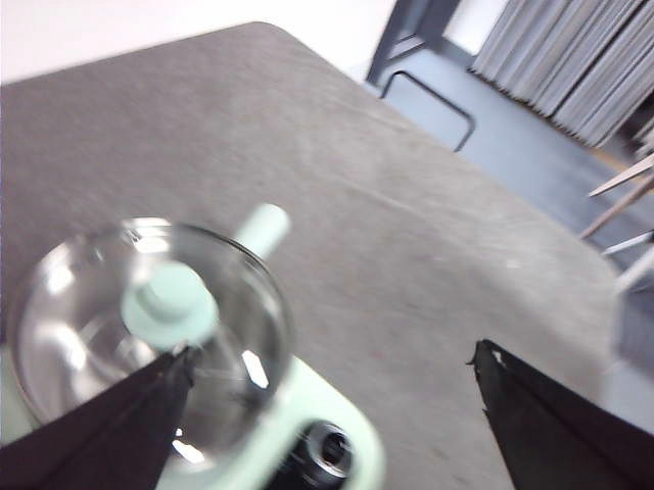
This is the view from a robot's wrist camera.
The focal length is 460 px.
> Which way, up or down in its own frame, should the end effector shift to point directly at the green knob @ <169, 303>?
Down
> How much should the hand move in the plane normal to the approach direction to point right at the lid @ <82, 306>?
6.0 inches left; 2.4 inches down
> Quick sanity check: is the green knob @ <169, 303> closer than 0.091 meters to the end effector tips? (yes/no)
No
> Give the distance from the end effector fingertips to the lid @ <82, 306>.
8.5 inches
